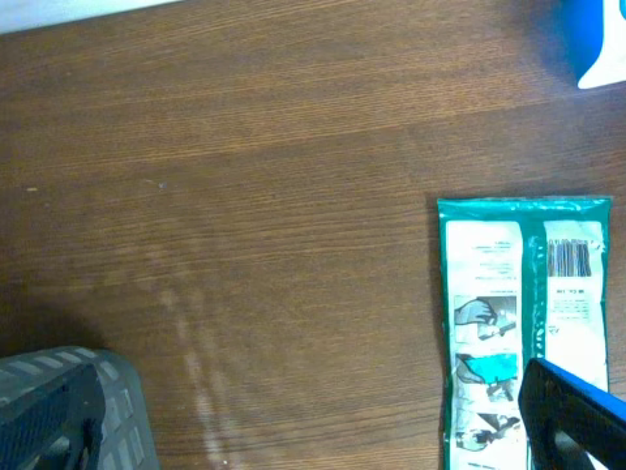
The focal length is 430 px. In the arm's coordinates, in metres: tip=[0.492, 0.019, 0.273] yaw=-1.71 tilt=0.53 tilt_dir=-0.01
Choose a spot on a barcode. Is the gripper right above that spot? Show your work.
Barcode: pixel (569, 261)
Going straight down, the gripper lands at: (337, 295)
Gap right in the picture ≈ 0.191 m
Gap up in the picture ≈ 0.031 m
Picture right, in the arm's axes = (cos(yaw), sin(yaw)) = (cos(-1.71), sin(-1.71)) = (-0.139, -0.990)
Picture up, in the arm's axes = (-sin(yaw), cos(yaw)) = (0.990, -0.139)
Move = gap right × picture right + gap up × picture up = 0.191 × (-0.139, -0.990) + 0.031 × (0.990, -0.139) = (0.004, -0.193) m
New position = tip + move = (0.492, 0.019) + (0.004, -0.193) = (0.496, -0.174) m
Length of the move = √(0.004² + (-0.193)²) = 0.193 m
Lined up (within 0.02 m)? 0.193 ≥ 0.02, so no
